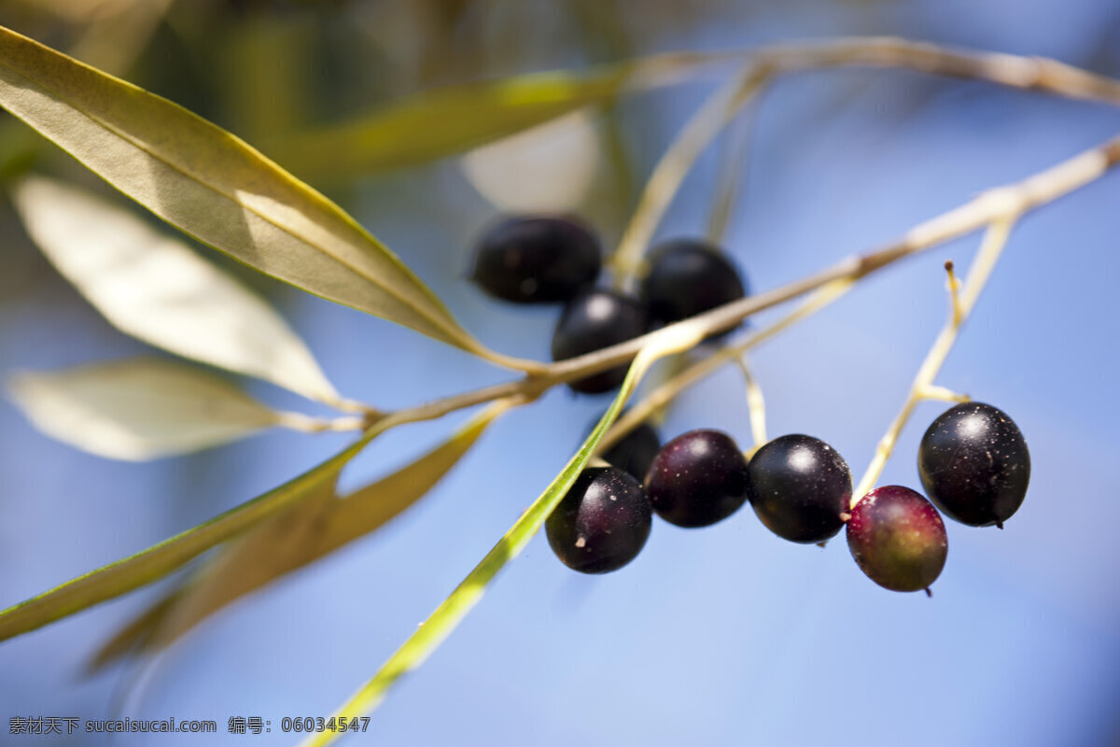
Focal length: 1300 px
Estimate the distance between the camera and the green leaf at pixel [469, 116]. Measure in cm. Use a full sentence. The depth at the green leaf at pixel [469, 116] is 18.8 centimeters.
i need the depth for the olive cluster at pixel [711, 458]
Measure in cm. Use a full sentence. The depth at the olive cluster at pixel [711, 458] is 13.2 centimeters.
From this vantage point, how far off is the yellowed leaf at pixel [291, 543] (cm)? Use a full sentence. The picture puts the yellowed leaf at pixel [291, 543] at a depth of 15.7 centimeters.
Depth reading at the olive stem at pixel [941, 344] (cm)? Use a full sentence. The z-distance from the camera to the olive stem at pixel [941, 344] is 13.9 centimeters.
